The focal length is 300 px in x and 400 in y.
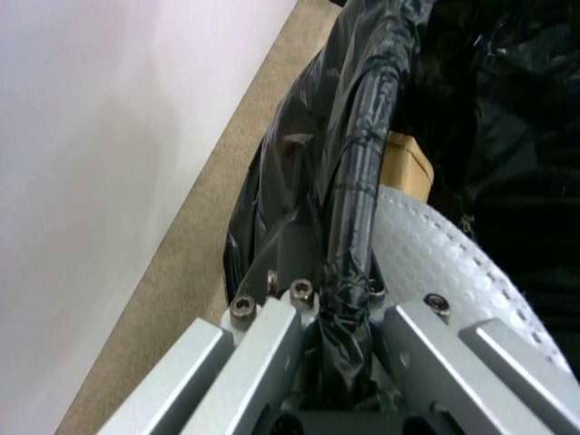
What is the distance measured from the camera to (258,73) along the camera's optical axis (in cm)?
78.1

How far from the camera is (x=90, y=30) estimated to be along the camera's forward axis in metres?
0.230

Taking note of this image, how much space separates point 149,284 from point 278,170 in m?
0.428

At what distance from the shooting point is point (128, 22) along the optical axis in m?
0.266

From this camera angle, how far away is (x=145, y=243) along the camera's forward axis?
424 mm

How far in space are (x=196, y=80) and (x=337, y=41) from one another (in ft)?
1.191

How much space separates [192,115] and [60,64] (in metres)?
0.243

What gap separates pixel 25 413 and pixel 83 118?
22.5cm

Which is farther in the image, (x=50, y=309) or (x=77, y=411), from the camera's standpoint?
(x=77, y=411)

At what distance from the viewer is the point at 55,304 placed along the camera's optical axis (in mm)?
279

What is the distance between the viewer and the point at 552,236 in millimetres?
193

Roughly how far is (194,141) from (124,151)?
182mm

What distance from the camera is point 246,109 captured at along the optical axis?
0.711 meters

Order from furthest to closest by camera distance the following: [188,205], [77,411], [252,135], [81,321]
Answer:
[252,135]
[188,205]
[77,411]
[81,321]

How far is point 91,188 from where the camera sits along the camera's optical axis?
28.2 cm

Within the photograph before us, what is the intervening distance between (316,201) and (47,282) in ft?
0.911

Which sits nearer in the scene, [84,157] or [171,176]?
[84,157]

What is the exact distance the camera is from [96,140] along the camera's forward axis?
26.9 cm

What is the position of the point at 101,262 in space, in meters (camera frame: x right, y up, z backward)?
(-0.211, -0.039, -0.331)

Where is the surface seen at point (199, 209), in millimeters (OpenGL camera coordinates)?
(-168, 9, -556)

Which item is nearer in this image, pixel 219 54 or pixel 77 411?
pixel 77 411

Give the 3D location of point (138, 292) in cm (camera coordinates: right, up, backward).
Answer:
(-23.7, -8.9, -46.4)

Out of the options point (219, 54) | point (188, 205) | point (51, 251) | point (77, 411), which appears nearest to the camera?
point (51, 251)
